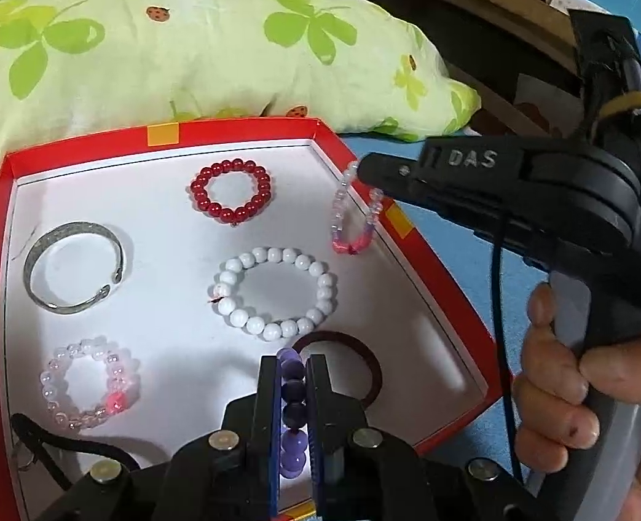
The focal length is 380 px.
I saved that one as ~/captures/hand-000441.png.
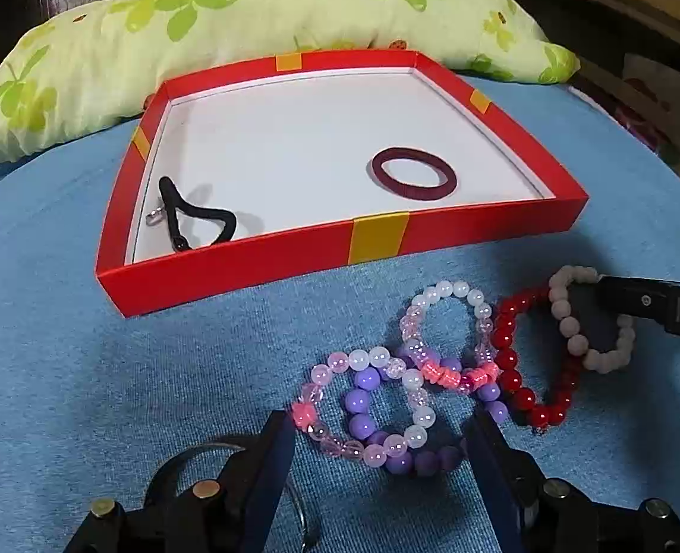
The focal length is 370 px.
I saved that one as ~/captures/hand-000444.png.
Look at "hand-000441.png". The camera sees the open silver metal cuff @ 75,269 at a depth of 18.4 cm.
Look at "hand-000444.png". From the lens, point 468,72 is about 38.6 cm away.
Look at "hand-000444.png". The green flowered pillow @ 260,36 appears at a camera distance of 29.5 cm.
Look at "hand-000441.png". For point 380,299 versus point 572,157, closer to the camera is point 572,157.
